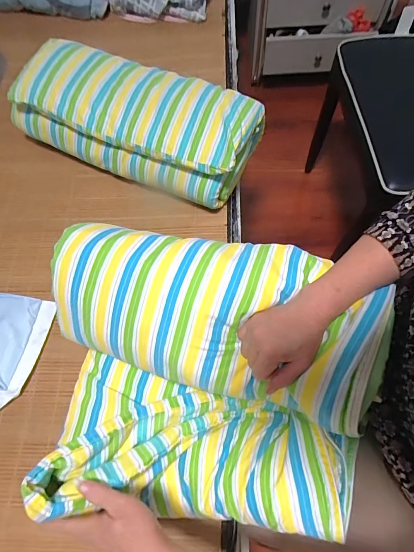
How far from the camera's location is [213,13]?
3.244 ft

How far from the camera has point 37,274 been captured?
69.4 cm

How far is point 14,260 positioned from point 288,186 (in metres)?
0.97

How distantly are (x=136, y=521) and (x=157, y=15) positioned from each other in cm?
118.8

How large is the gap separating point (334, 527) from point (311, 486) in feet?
0.17

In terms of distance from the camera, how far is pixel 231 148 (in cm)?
61.8

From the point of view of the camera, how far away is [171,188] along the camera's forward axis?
708 millimetres

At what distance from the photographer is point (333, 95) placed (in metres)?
0.99

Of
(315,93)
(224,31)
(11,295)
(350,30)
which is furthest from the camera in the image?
(315,93)

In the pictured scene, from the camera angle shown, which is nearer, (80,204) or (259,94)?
(80,204)

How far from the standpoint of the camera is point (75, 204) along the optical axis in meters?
0.78

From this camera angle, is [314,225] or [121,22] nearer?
[121,22]

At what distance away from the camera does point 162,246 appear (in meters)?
0.47

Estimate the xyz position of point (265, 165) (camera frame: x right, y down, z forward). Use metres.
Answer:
(0.221, -0.413, 1.250)

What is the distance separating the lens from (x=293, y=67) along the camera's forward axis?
1.29m

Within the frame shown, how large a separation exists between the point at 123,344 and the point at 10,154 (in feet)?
2.29

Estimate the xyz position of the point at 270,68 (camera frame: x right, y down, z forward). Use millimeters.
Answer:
(246, -798, 1306)

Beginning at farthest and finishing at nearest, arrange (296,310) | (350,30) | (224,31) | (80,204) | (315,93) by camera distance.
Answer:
(315,93), (350,30), (224,31), (80,204), (296,310)

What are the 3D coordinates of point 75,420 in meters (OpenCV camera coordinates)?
(-0.224, 0.248, 0.543)

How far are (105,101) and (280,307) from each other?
580mm

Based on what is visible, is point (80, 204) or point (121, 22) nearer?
point (80, 204)

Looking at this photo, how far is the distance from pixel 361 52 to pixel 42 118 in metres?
0.78

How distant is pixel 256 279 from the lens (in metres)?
0.44
